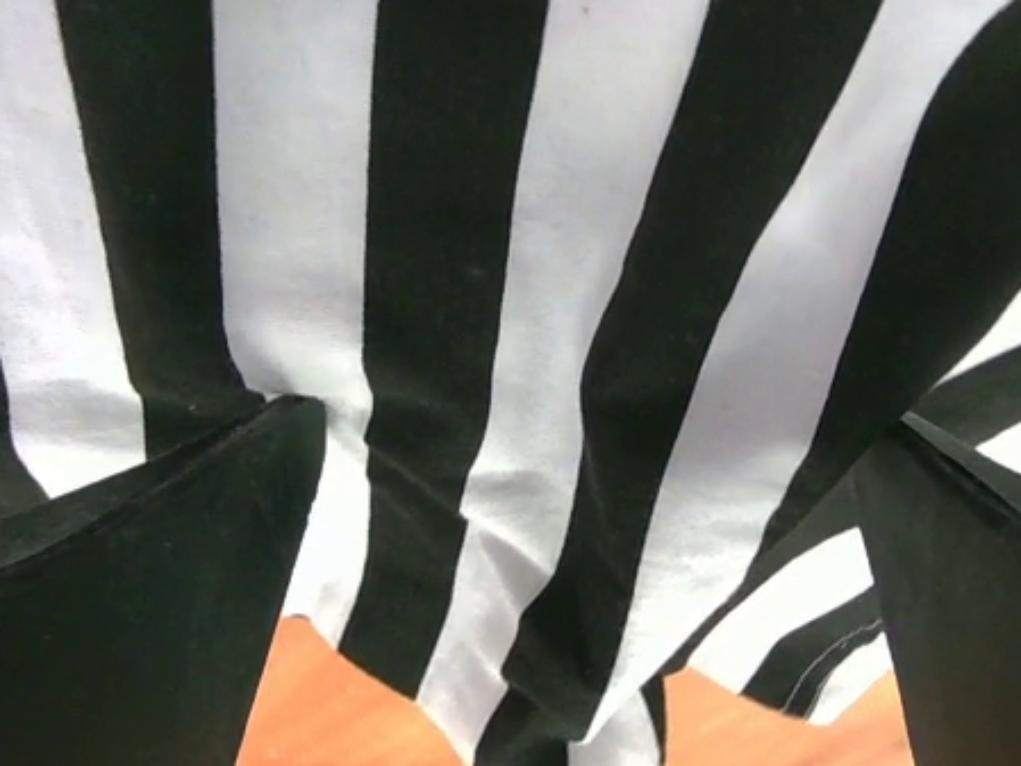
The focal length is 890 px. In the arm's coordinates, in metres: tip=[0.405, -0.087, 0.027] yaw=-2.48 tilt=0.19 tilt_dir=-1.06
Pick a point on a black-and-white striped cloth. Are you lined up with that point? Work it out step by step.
Black-and-white striped cloth: at (585, 221)
Where the gripper would land: (582, 421)
Offset right in the image ≈ 0.002 m
Offset up in the image ≈ 0.045 m
Image right, in the arm's axes = (cos(yaw), sin(yaw)) = (cos(-2.48), sin(-2.48)) = (-0.789, -0.614)
Image up, in the arm's axes = (-sin(yaw), cos(yaw)) = (0.614, -0.789)
Move = offset right × image right + offset up × image up = 0.002 × (-0.789, -0.614) + 0.045 × (0.614, -0.789) = (0.026, -0.037) m
Goal = tip + move = (0.405, -0.087) + (0.026, -0.037) = (0.431, -0.124) m
Length of the move = √(0.026² + (-0.037)²) = 0.045 m
Lined up (within 0.02 m)? 0.045 ≥ 0.02, so no
